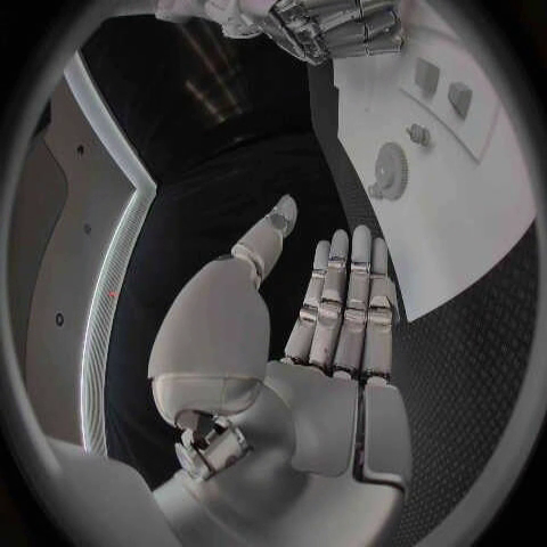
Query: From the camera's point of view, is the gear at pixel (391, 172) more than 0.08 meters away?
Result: yes
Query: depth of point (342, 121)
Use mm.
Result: 286 millimeters
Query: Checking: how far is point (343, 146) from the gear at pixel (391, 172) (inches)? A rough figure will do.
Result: 10 inches
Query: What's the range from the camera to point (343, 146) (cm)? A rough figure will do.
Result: 33 centimeters
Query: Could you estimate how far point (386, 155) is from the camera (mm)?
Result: 144 millimeters
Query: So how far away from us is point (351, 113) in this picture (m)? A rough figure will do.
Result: 0.23 meters
